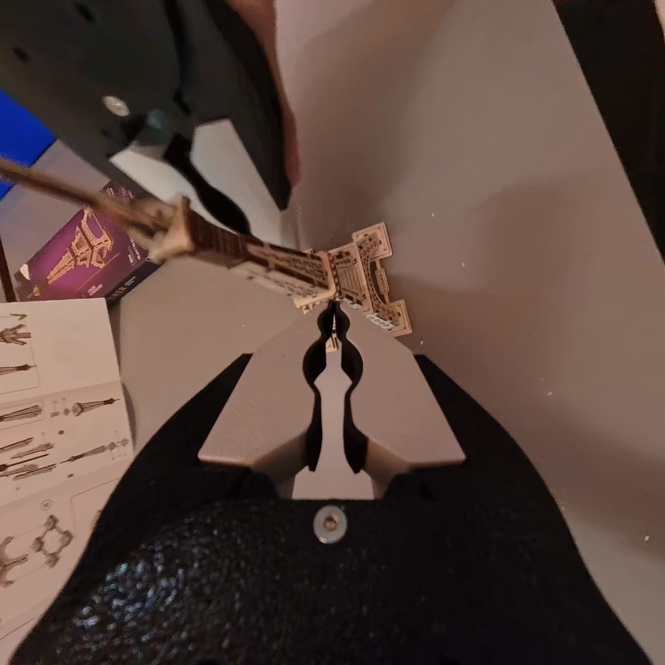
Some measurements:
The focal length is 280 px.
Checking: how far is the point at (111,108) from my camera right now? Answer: 3.6 inches
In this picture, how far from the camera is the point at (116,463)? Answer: 11.1 inches
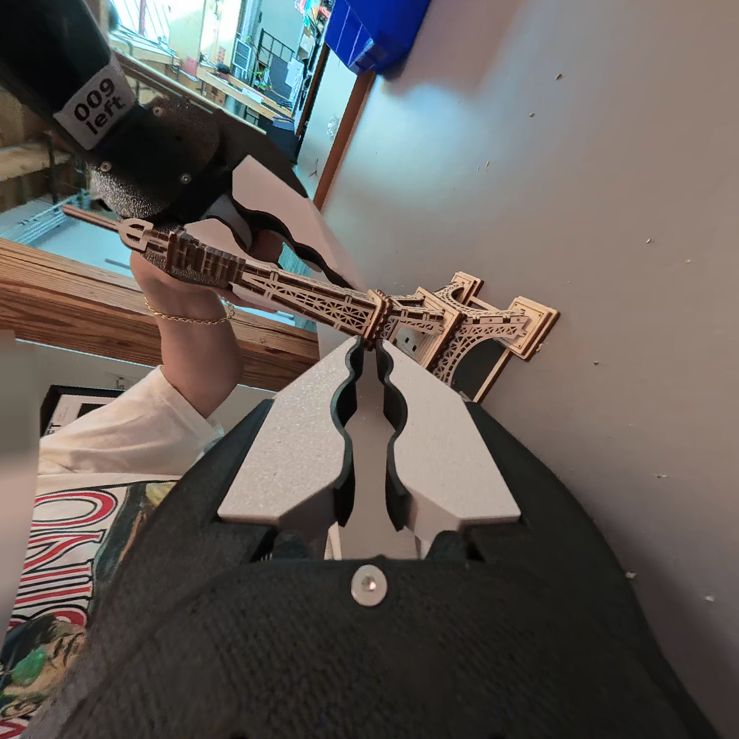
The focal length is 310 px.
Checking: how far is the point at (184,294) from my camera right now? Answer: 10.5 inches
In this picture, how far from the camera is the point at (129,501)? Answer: 13.7 inches
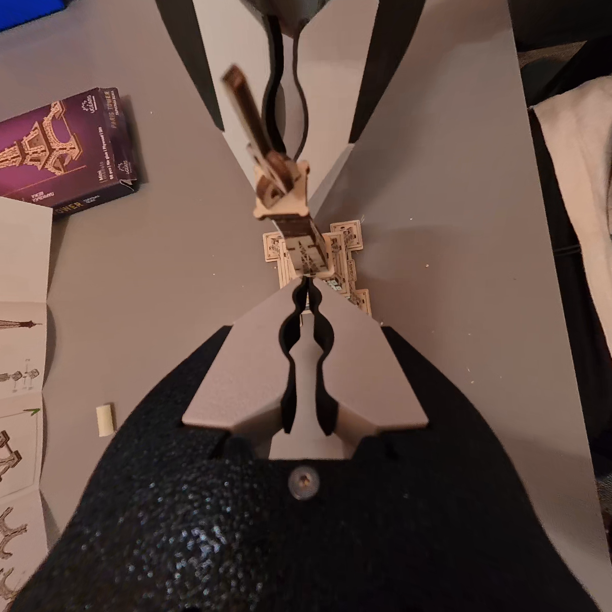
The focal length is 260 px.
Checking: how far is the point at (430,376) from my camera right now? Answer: 3.1 inches
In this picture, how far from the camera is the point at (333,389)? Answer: 2.9 inches
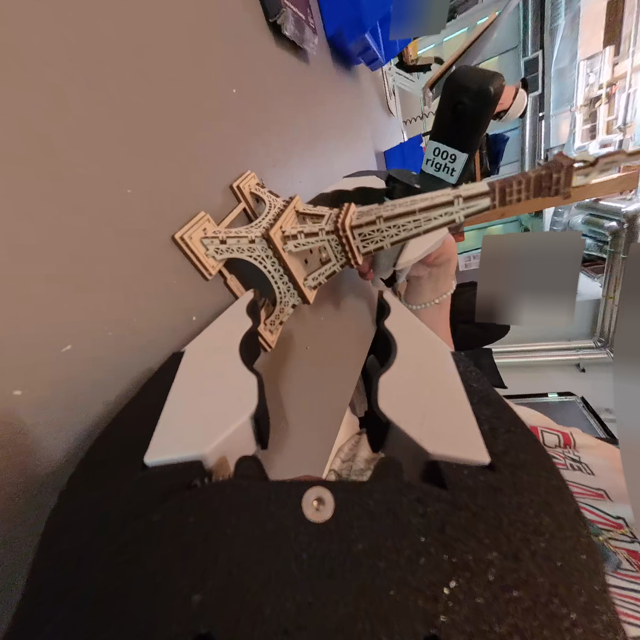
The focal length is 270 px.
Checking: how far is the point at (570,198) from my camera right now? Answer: 127.5 inches
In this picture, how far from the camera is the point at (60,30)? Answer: 3.6 inches
